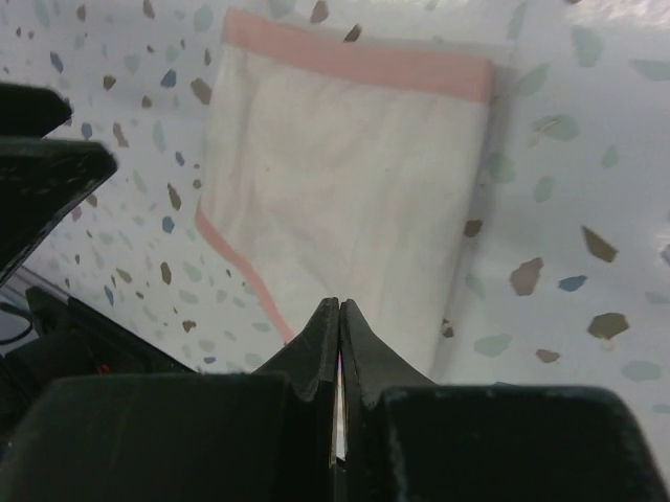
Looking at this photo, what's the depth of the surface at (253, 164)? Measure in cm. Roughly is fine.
25
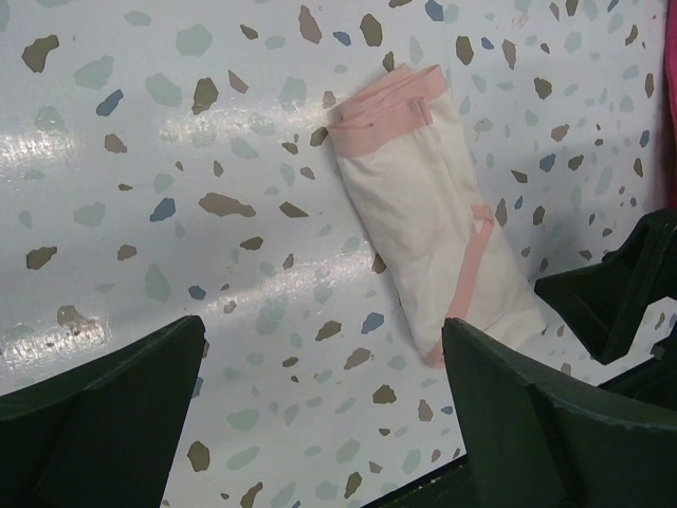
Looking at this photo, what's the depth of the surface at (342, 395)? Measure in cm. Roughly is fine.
28
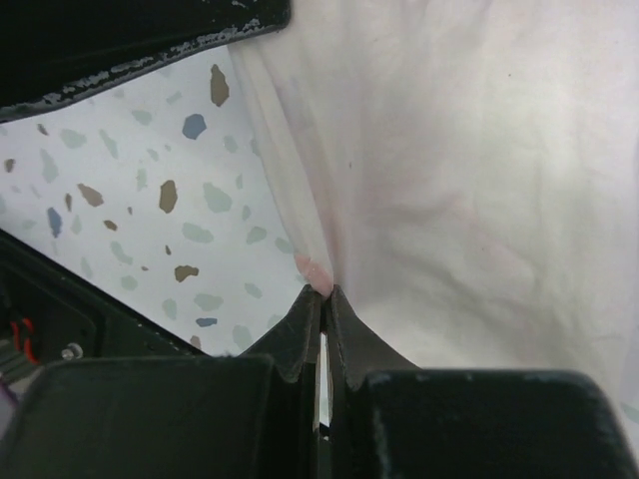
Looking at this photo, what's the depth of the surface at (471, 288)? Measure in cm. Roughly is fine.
18
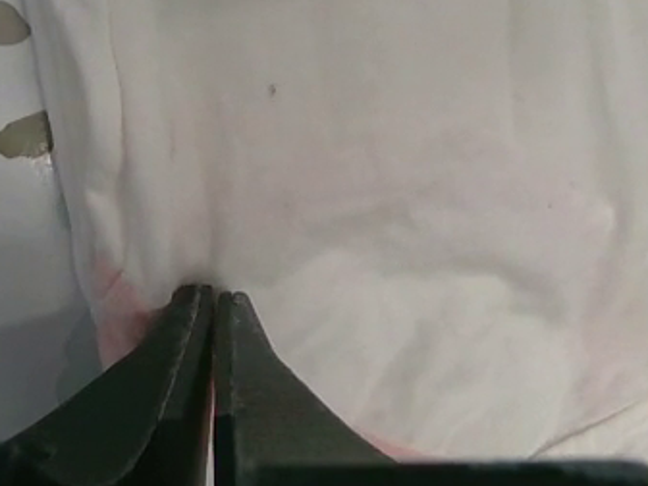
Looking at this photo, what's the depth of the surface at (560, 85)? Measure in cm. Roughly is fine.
18
